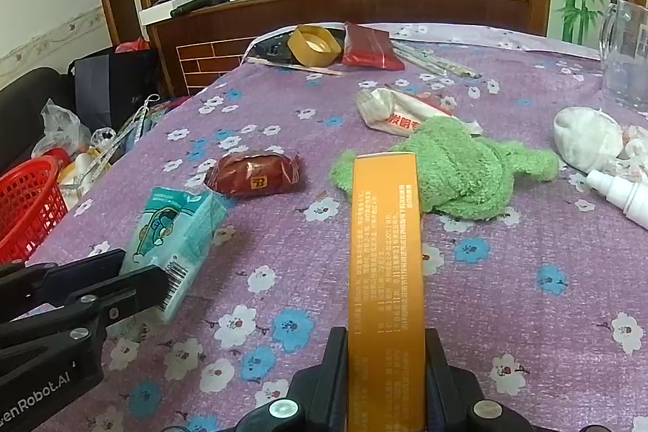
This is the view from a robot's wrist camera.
(1) If a curtain were drawn across the photo starting from the right edge, would the white bottle @ (643, 206) be hidden before the centre is?
A: yes
B: no
Solution: A
(2) A person faces the camera. To push the red wrapper @ (258, 173) toward the white bottle @ (643, 206), which way should they slide it, their left or right?
A: left
B: right
Solution: A
